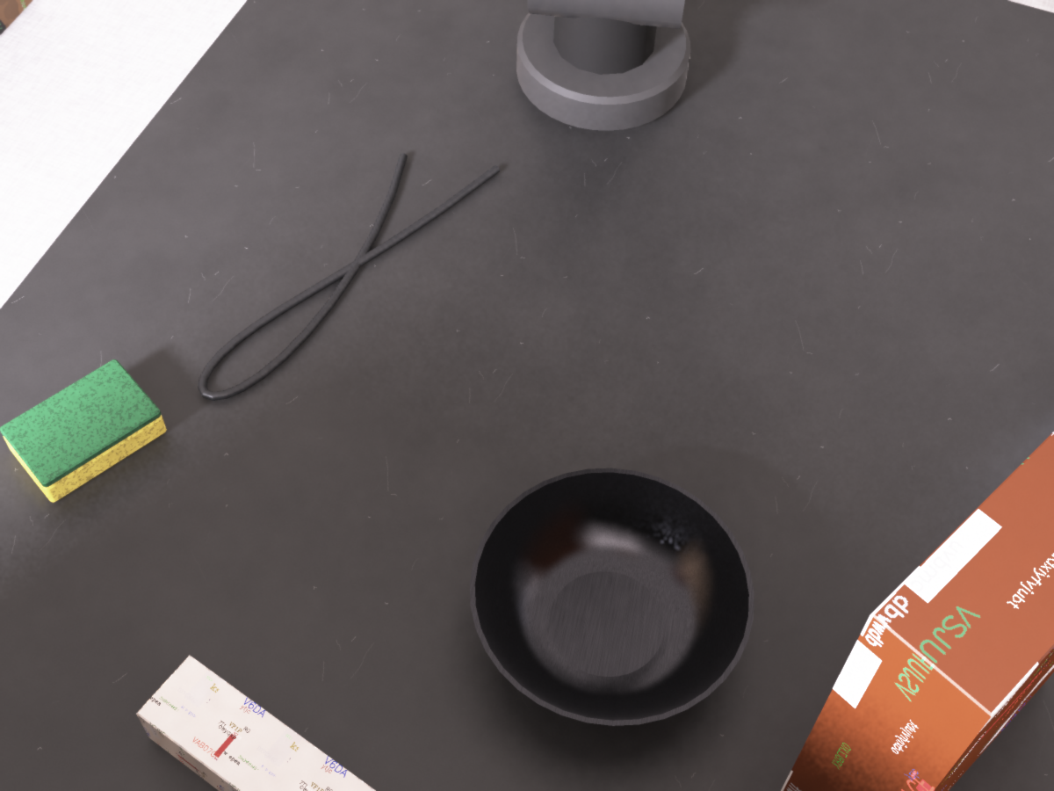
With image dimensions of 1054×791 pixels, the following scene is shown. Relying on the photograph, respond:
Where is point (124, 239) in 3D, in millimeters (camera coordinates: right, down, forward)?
(-289, -112, 1012)

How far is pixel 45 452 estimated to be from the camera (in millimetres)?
880

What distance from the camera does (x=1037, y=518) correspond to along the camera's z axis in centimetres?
56.1

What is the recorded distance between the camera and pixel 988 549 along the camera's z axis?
55.2 centimetres

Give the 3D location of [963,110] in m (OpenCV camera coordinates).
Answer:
(0.343, -0.224, 1.107)

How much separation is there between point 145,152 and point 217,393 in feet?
0.781

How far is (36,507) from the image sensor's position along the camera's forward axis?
886 mm

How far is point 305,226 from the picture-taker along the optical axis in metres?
1.023

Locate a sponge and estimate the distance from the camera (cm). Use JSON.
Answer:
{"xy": [83, 430], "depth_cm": 89.0}

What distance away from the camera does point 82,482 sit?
89.2cm

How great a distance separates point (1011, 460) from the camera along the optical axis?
0.922 meters

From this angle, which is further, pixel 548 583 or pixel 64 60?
pixel 64 60

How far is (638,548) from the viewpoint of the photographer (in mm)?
867

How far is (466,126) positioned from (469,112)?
0.050 ft

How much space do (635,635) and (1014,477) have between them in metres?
0.320

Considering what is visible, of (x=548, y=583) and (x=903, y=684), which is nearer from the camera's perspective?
(x=903, y=684)

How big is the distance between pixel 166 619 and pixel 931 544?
0.474 metres

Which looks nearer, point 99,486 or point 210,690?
point 210,690
